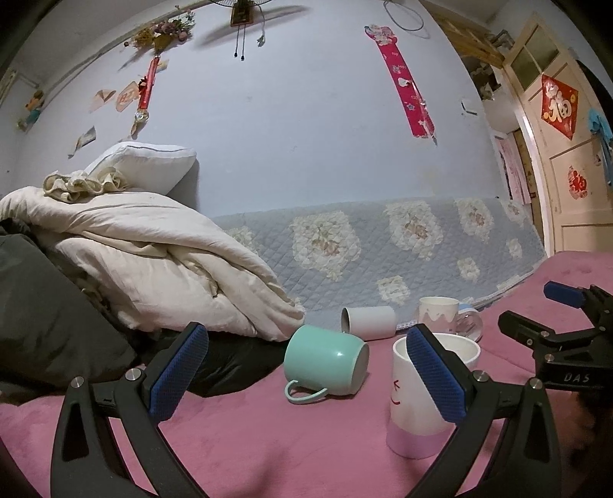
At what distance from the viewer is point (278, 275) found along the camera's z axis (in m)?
0.641

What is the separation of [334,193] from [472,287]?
554 millimetres

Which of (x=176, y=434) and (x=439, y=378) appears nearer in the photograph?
(x=439, y=378)

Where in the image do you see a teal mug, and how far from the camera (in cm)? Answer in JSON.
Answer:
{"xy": [326, 360], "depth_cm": 26.1}

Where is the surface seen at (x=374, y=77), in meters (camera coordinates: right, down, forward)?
(0.302, -0.765, 0.769)

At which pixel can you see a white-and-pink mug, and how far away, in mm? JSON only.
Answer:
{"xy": [412, 406], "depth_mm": 136}

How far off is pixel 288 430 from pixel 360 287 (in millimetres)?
468

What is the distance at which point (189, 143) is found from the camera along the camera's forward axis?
0.742m

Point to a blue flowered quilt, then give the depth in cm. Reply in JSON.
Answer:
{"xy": [383, 249], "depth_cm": 65.7}

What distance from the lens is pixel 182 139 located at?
0.740 m

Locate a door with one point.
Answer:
[567, 161]

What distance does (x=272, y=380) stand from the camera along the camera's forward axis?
325 millimetres

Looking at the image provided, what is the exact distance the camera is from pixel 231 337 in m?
0.341

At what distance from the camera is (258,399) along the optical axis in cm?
27.0

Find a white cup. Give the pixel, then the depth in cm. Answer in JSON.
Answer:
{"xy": [370, 321], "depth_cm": 46.3}

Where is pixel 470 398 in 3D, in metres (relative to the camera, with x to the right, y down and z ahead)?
(0.055, 0.048, 0.053)

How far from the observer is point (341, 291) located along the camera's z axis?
24.53 inches

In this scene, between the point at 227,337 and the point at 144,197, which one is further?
the point at 144,197

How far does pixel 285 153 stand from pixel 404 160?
0.441 metres

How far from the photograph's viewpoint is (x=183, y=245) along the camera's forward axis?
360mm

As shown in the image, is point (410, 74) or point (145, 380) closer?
point (145, 380)

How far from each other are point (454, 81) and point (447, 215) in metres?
0.832

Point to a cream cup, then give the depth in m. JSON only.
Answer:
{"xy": [437, 312], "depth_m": 0.363}
